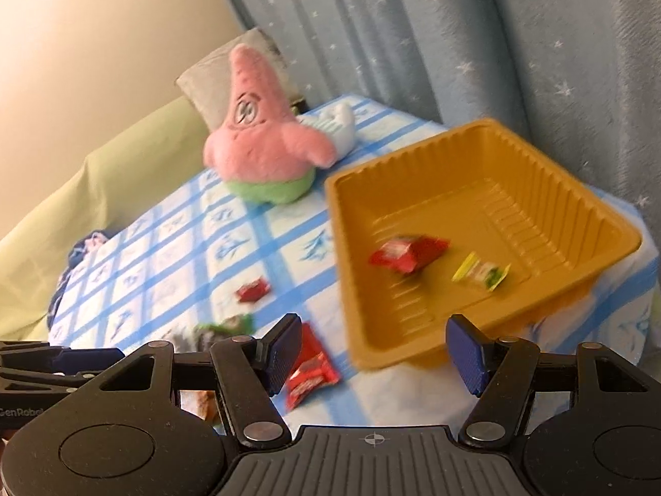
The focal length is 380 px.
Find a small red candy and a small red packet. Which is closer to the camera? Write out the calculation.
Small red candy: at (254, 291), depth ≈ 41.2 cm
Small red packet: at (407, 254), depth ≈ 33.4 cm
Comparison: 33.4 < 41.2
Answer: small red packet
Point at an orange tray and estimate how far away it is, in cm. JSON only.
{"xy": [472, 185], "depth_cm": 44.4}
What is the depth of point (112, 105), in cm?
138.4
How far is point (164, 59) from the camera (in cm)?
141.3
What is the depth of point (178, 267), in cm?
55.4
